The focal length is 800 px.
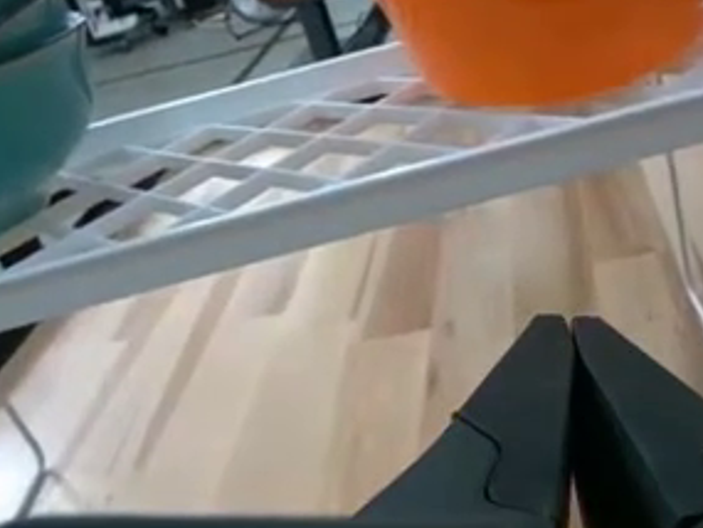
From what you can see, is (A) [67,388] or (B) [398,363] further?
(A) [67,388]

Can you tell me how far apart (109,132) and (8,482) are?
0.192 meters

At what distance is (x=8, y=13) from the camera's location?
25.9cm

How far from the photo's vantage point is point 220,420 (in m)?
0.398

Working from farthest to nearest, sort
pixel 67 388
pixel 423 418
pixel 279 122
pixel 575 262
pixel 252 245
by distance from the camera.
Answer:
pixel 67 388, pixel 575 262, pixel 423 418, pixel 279 122, pixel 252 245

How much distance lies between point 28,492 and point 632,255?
0.307 metres

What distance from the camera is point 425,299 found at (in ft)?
1.390

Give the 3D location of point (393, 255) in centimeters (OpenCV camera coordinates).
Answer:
(2.6, -0.5, 47.4)

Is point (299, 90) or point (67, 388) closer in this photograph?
point (299, 90)

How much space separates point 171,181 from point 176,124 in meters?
0.053

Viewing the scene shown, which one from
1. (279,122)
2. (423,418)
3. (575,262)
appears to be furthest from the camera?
(575,262)

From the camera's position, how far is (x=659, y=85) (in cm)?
21.7

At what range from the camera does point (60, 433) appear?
0.434 meters

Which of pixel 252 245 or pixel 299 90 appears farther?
pixel 299 90

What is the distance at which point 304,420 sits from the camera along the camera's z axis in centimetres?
37.6

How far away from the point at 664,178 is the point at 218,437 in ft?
0.917

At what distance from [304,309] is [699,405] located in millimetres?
386

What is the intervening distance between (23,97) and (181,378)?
19.8 centimetres

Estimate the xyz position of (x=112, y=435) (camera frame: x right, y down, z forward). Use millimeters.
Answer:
(-111, 81, 416)

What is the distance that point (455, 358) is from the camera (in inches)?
14.82

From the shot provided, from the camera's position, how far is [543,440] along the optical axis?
0.068 metres

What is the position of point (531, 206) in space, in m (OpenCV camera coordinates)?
(0.108, -0.035, 0.469)

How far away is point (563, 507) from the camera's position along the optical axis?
0.062m
